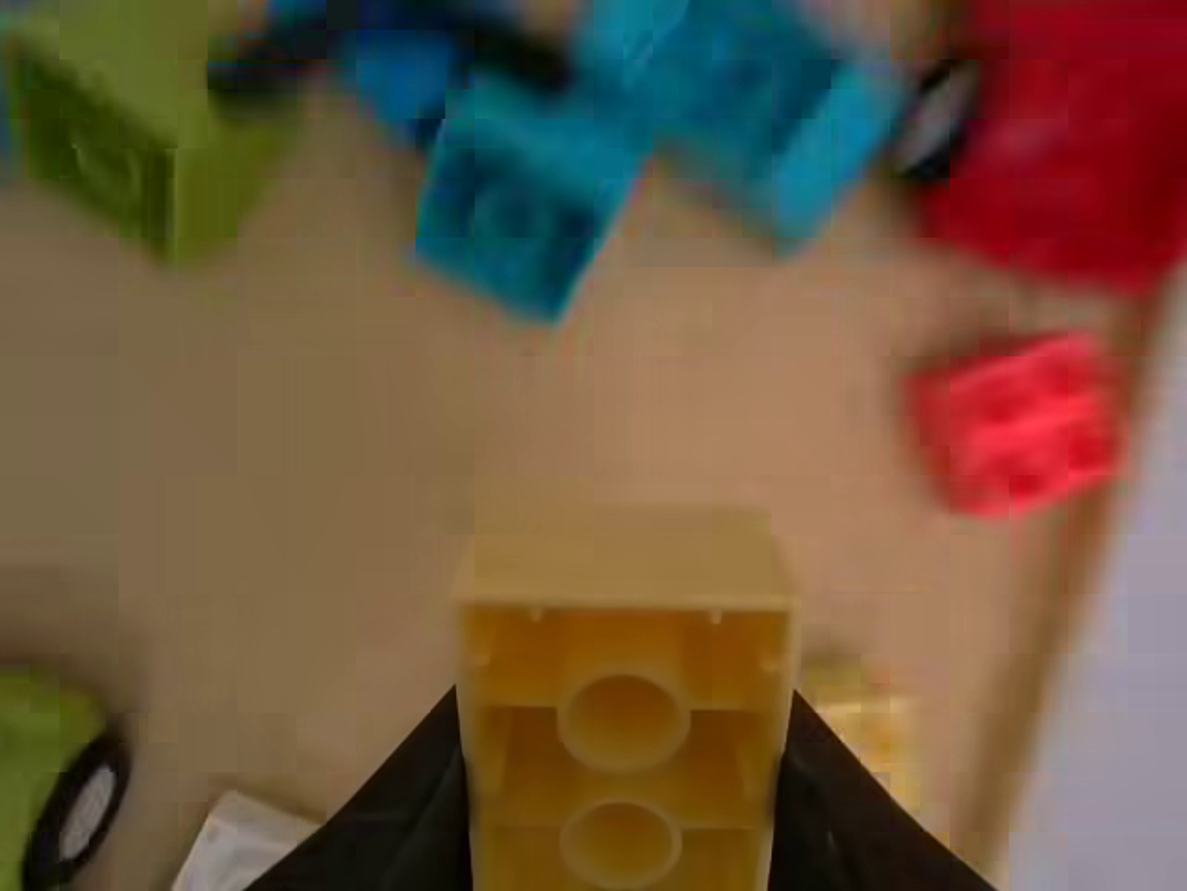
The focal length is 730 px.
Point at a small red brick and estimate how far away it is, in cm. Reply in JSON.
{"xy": [1017, 424], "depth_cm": 14.6}
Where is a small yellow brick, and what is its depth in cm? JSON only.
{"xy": [870, 724], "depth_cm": 15.3}
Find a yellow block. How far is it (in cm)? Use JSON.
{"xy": [627, 743], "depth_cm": 7.1}
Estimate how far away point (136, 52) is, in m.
0.113
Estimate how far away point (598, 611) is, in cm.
6.8
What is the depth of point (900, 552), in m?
0.169
